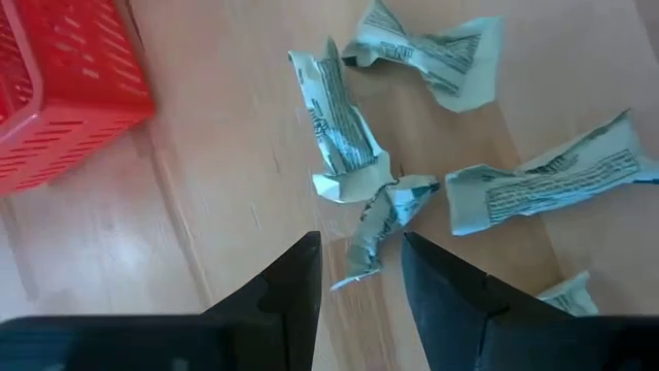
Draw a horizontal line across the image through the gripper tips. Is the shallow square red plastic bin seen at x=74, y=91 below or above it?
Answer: Above.
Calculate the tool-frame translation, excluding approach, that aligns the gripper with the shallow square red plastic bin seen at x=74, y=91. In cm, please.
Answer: 9.4 centimetres left / 4.8 centimetres up.
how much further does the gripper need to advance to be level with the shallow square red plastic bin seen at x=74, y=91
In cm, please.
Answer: 1.5 centimetres.
